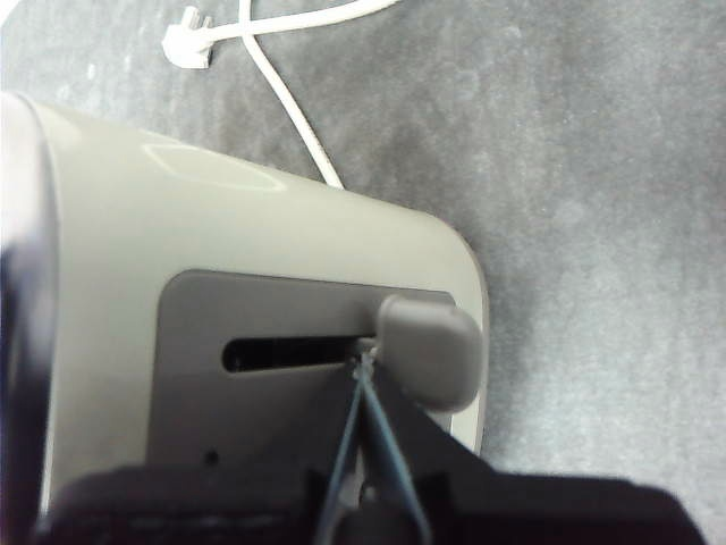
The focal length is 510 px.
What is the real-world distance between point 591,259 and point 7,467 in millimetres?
182

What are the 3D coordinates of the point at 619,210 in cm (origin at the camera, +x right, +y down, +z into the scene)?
(9.0, -2.2, 18.7)

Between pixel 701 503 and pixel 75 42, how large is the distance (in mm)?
611

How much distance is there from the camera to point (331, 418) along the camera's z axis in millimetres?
96

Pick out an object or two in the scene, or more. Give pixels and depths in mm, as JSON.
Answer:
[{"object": "button", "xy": [429, 350], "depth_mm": 129}]

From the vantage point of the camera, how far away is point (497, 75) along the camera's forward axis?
221mm

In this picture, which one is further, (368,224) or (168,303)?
(368,224)

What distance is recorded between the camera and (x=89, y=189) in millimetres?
88

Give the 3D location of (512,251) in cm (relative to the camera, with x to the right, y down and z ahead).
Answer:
(5.8, -0.8, 21.2)

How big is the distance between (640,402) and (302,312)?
0.429 ft

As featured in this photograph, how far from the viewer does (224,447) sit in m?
0.103

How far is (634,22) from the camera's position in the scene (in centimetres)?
18.8

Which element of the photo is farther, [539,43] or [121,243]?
[539,43]

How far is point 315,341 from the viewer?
0.126 metres

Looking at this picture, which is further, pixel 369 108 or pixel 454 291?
pixel 369 108

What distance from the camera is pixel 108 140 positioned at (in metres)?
0.099

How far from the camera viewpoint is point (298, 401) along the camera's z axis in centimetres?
11.6

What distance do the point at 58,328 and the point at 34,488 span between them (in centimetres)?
2.5
